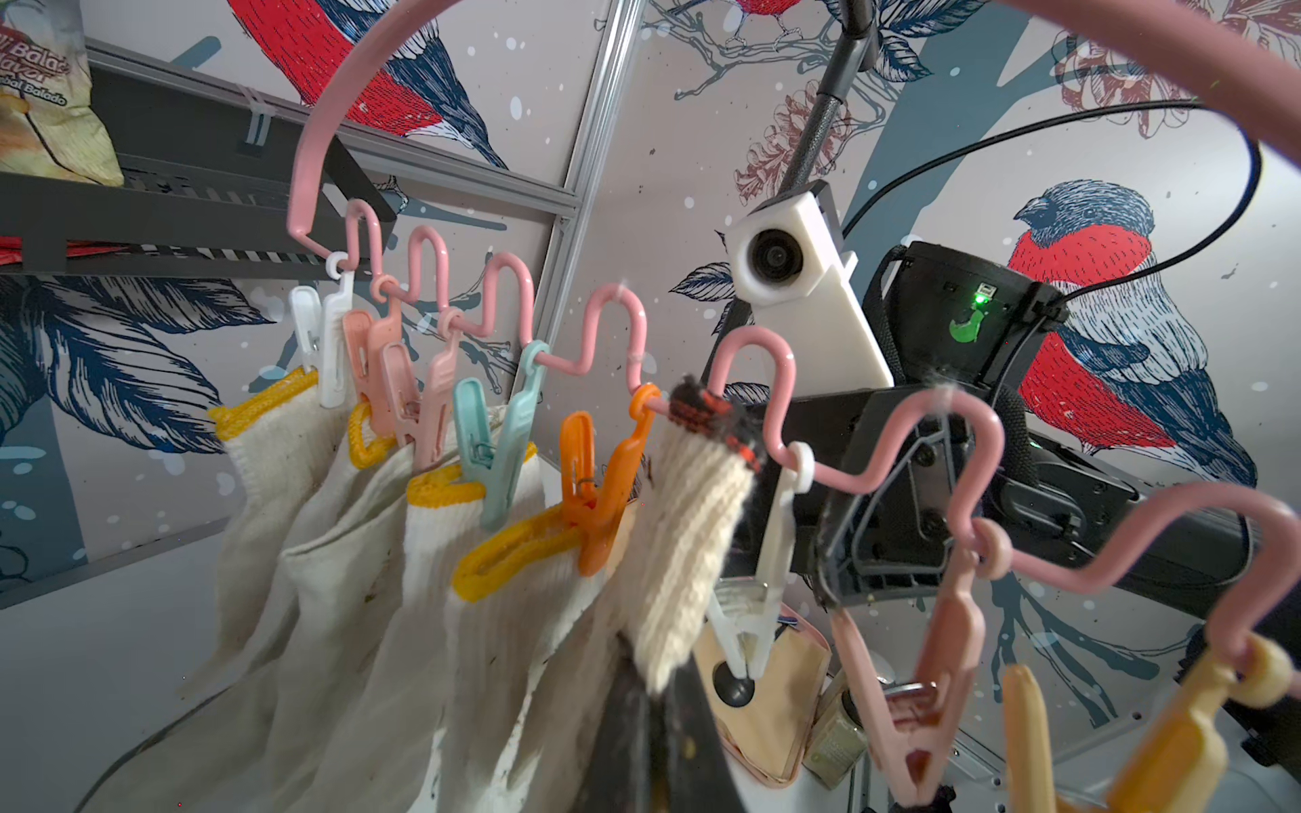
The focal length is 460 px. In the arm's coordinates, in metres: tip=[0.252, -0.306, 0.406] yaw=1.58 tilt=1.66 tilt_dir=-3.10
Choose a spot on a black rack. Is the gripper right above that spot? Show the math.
Black rack: pixel (192, 218)
Going straight down, the gripper lands at: (648, 655)
Offset right in the picture ≈ -0.294 m
Offset up in the picture ≈ 0.236 m
Picture right, in the arm's axes = (cos(yaw), sin(yaw)) = (cos(1.58), sin(1.58)) = (-0.009, 1.000)
Picture up, in the arm's axes = (-sin(yaw), cos(yaw)) = (-1.000, -0.009)
Move = offset right * picture right + offset up * picture up = -0.294 * (-0.009, 1.000) + 0.236 * (-1.000, -0.009) = (-0.233, -0.296) m
New position = tip + move = (0.252, -0.306) + (-0.233, -0.296) = (0.019, -0.602) m
Distance to move = sqrt((-0.233)^2 + (-0.296)^2) = 0.377 m
Lined up (within 0.02 m)? 0.377 >= 0.02, so no
